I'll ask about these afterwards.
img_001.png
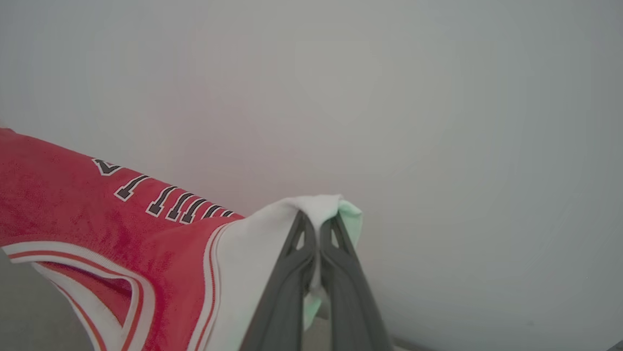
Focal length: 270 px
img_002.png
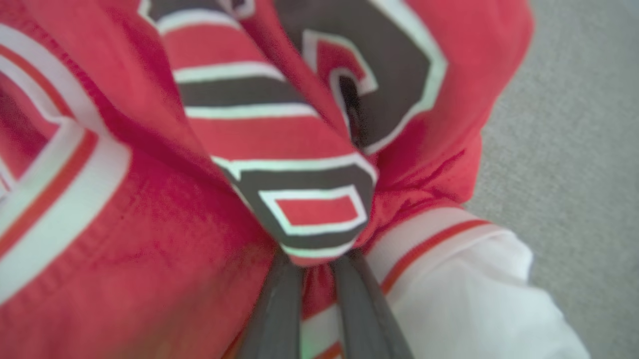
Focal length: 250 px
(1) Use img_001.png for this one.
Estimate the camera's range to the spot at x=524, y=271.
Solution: It's about 34.1 centimetres away.
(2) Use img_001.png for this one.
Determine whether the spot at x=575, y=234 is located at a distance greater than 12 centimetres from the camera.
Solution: Yes.
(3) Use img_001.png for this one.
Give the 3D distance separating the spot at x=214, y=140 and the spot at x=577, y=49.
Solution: It's about 37.2 centimetres.
